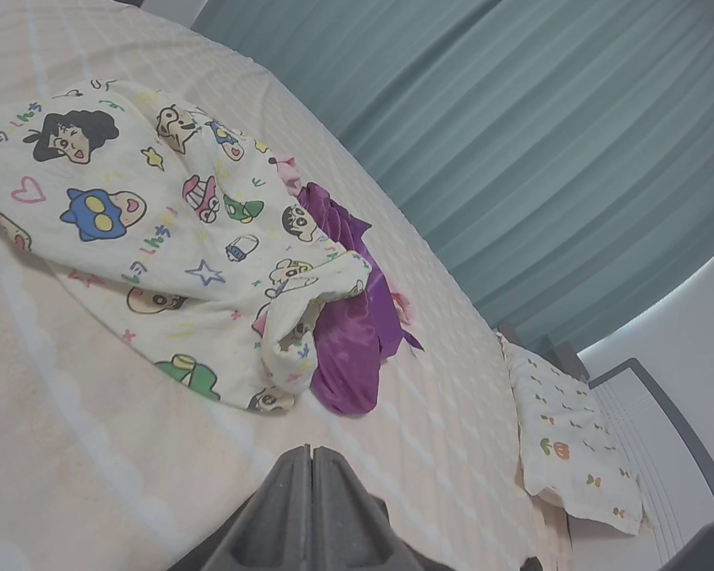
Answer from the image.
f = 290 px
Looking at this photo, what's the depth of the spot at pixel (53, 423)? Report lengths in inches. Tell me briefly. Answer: 3.5 in or so.
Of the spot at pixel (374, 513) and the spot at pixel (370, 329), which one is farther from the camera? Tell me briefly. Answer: The farther one is the spot at pixel (370, 329).
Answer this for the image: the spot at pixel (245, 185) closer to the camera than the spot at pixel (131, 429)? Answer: No.
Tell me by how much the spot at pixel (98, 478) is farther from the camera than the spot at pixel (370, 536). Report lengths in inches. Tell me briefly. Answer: 1.5 in farther.
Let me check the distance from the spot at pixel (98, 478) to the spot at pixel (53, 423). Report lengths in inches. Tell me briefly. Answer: They're about 1.5 in apart.
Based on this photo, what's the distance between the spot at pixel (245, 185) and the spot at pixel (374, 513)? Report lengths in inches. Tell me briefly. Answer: 11.8 in
